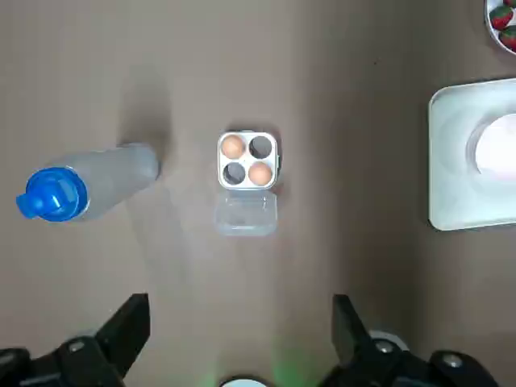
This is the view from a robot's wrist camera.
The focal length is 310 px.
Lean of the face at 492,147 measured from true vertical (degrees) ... 87
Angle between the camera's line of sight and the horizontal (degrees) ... 78
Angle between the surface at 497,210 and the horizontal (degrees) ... 1
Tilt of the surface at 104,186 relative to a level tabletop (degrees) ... 84
